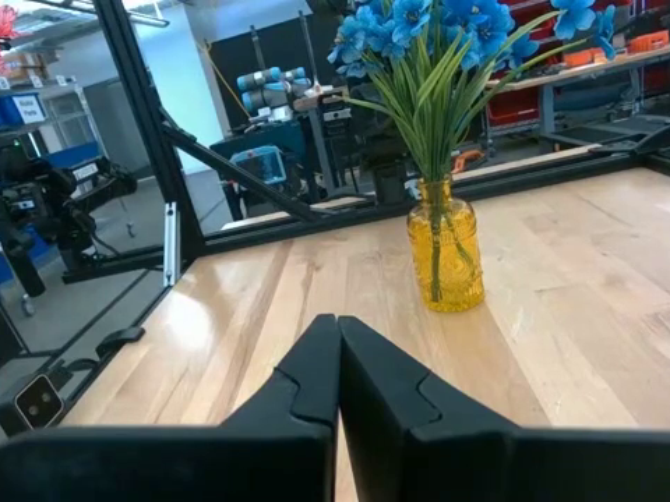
more distant of point <526, 208> / point <258, 329> = point <526, 208>
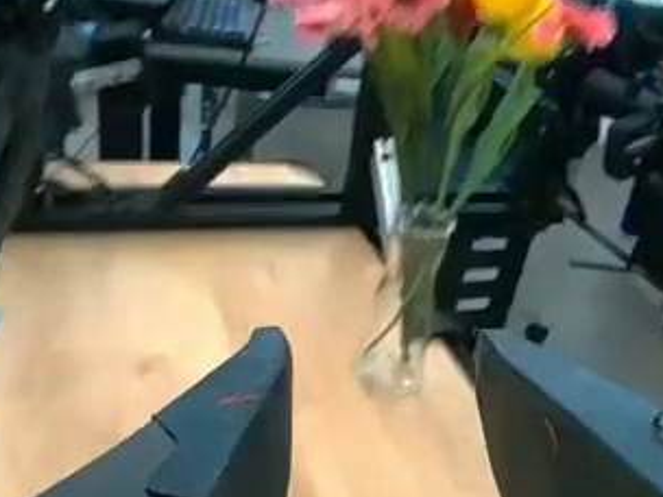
more distant of point <73, 81> / point <622, 443> = point <73, 81>
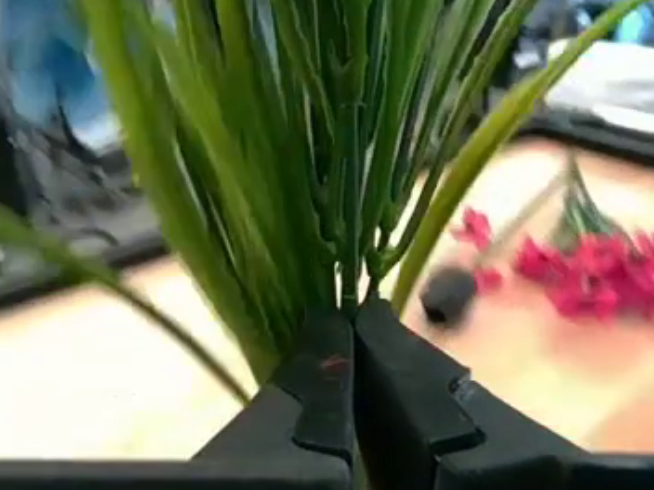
more distant of point <127, 438> / point <418, 327> = point <418, 327>
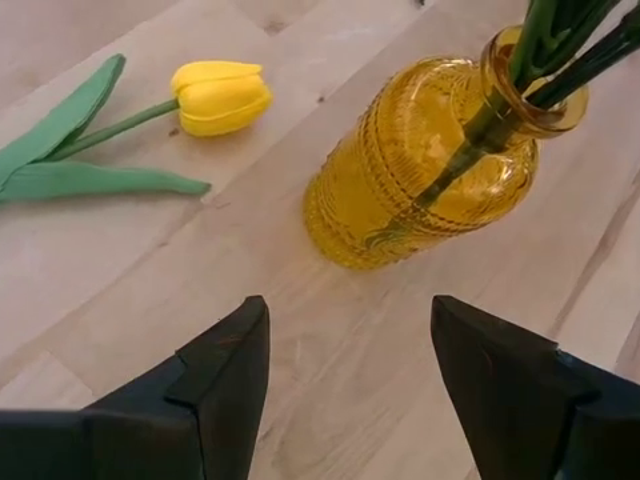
more distant of point <34, 163> / point <295, 340> = point <295, 340>
